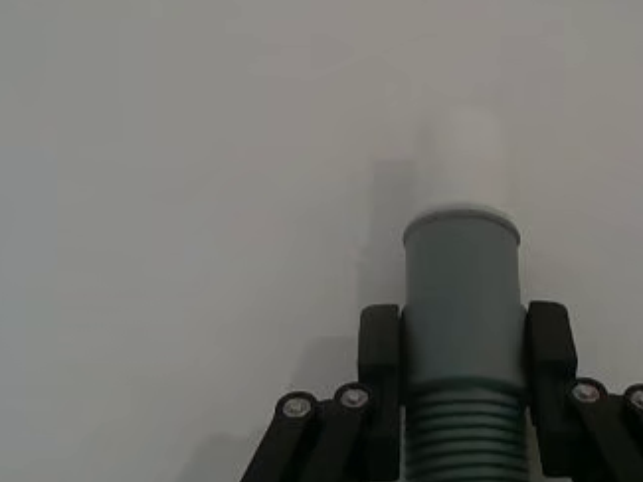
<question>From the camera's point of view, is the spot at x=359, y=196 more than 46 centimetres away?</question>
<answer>no</answer>
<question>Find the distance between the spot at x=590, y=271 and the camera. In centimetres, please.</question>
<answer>17</answer>
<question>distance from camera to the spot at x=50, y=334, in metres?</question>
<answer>0.20</answer>
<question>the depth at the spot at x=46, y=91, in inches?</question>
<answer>10</answer>
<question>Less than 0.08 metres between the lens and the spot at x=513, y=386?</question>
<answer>no</answer>
